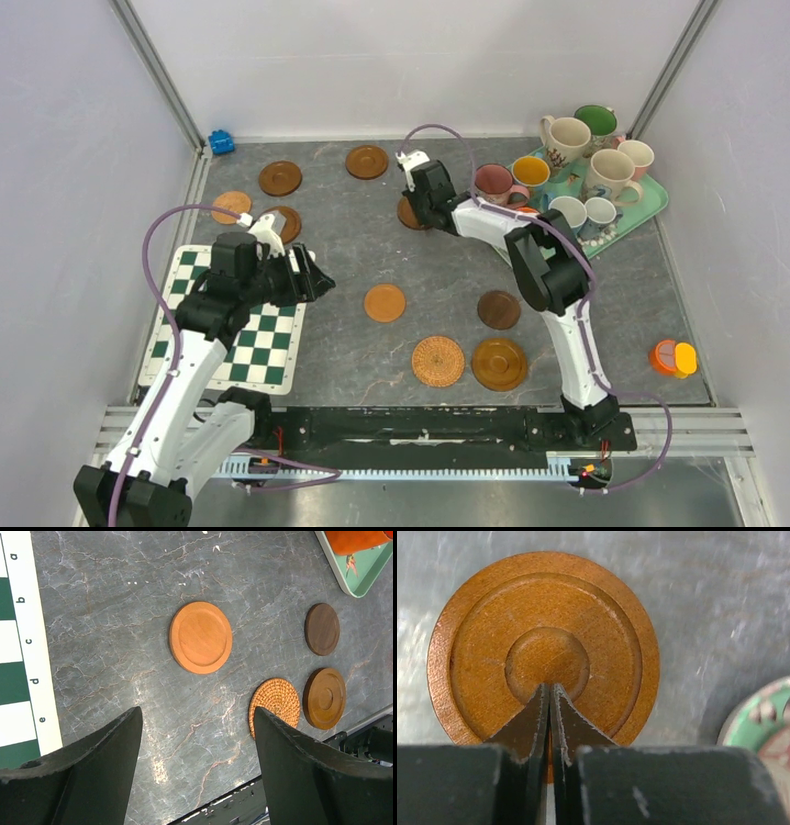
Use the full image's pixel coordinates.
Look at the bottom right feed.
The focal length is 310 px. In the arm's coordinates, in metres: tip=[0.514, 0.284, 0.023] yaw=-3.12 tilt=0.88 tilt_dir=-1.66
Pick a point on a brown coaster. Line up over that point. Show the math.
Brown coaster: at (543, 645)
Spot straight below the gripper: (548, 687)
Offset right in the picture ≈ -0.003 m
Offset up in the picture ≈ 0.021 m
Picture right, in the arm's axes = (cos(yaw), sin(yaw)) = (cos(-3.12), sin(-3.12)) = (-1.000, -0.022)
Picture up, in the arm's axes = (-sin(yaw), cos(yaw)) = (0.022, -1.000)
Move = offset right × picture right + offset up × picture up = -0.003 × (-1.000, -0.022) + 0.021 × (0.022, -1.000) = (0.003, -0.021) m
Goal = tip + move = (0.514, 0.284) + (0.003, -0.021) = (0.517, 0.263) m
Distance to move = √(0.003² + (-0.021)²) = 0.021 m
Lined up before the move (within 0.02 m)? 0.021 ≥ 0.02, so no
